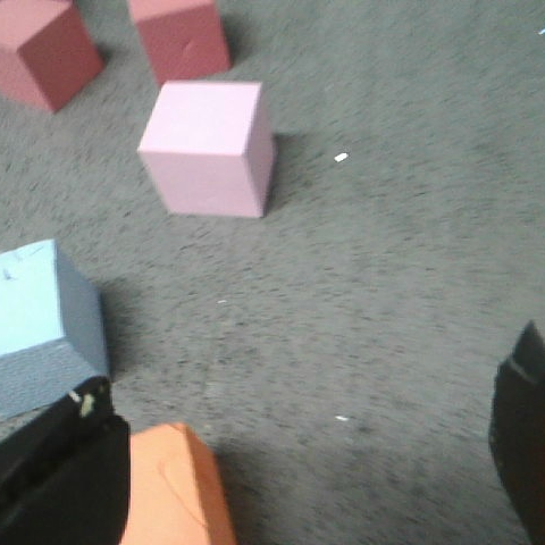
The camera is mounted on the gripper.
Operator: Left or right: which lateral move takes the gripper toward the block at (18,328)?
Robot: left
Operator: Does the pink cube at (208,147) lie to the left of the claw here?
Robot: yes
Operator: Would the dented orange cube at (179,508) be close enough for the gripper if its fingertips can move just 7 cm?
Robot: no
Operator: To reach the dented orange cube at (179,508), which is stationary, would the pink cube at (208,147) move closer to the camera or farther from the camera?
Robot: closer
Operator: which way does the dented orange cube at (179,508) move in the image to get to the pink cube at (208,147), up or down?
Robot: up
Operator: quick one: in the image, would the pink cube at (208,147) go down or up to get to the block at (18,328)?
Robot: down
